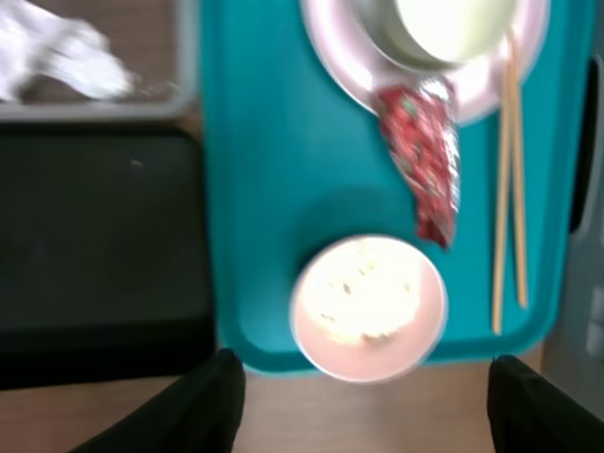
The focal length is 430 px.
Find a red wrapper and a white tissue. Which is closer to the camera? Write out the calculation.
Red wrapper: at (417, 105), depth ≈ 30.7 cm
White tissue: at (9, 44), depth ≈ 25.8 cm
Depths: 25.8 < 30.7
Closer to the camera: white tissue
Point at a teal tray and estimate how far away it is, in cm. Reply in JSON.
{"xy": [306, 186], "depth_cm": 34.7}
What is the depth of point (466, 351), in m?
0.400
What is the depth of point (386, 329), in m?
0.372
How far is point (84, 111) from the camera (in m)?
0.306
